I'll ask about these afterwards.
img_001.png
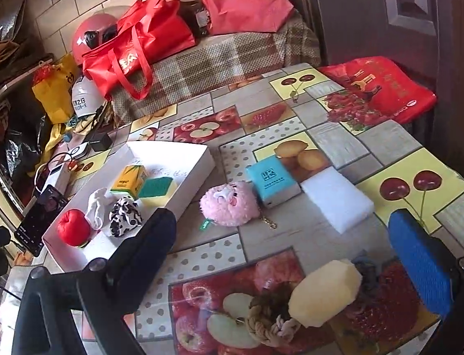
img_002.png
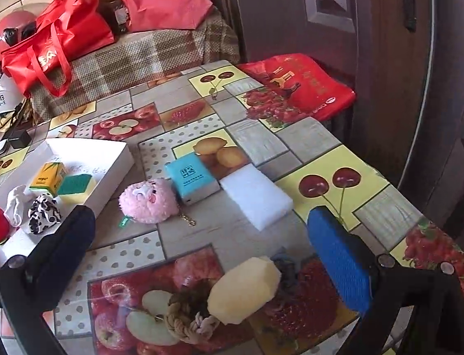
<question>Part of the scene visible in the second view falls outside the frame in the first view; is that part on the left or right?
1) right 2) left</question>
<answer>1</answer>
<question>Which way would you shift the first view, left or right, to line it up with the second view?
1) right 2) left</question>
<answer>2</answer>
